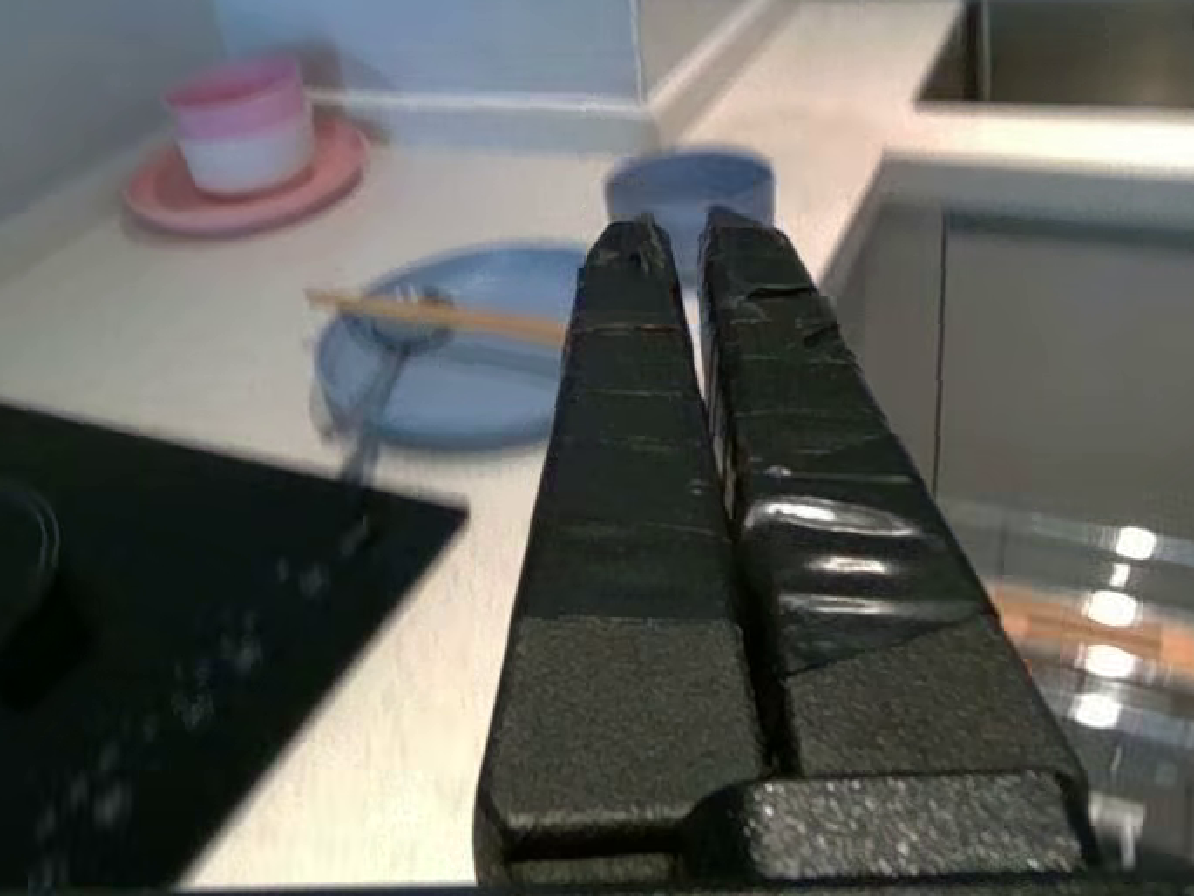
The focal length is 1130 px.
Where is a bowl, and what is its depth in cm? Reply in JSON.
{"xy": [241, 110], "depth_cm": 84.5}
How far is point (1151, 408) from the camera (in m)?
0.896
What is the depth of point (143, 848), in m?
0.363
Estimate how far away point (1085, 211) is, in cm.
82.1
